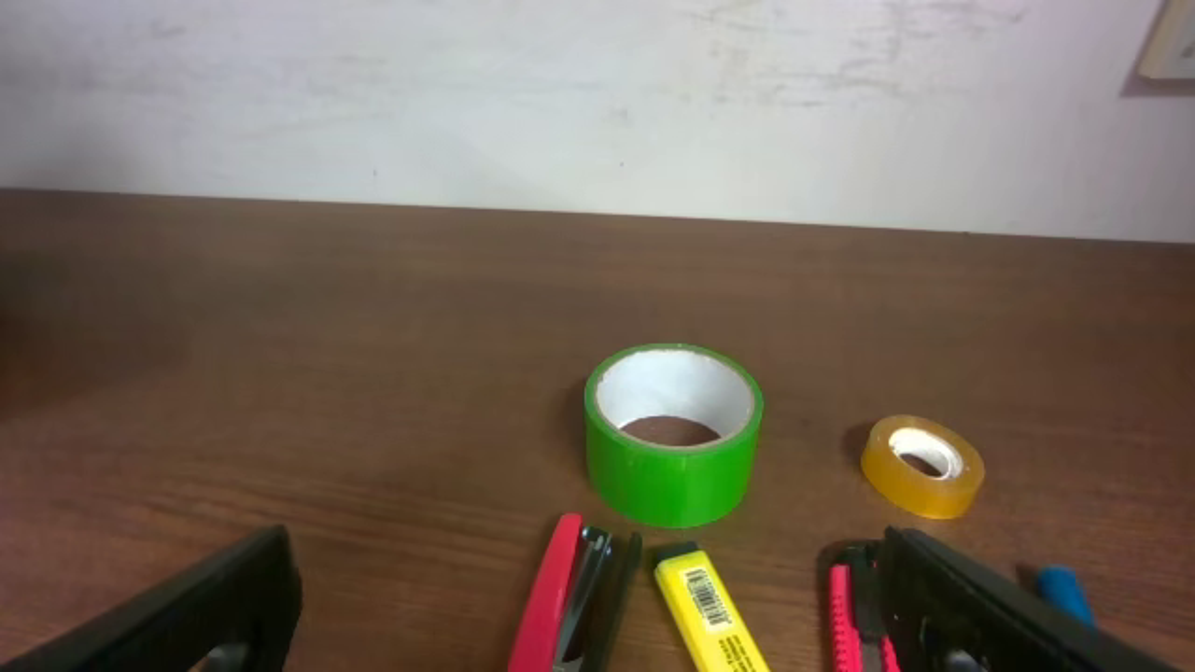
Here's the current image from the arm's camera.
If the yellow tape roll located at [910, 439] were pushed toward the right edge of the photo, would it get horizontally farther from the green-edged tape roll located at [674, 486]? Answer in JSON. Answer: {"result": "yes"}
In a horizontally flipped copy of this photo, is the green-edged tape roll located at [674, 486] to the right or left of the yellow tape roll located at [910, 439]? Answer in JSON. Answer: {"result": "right"}
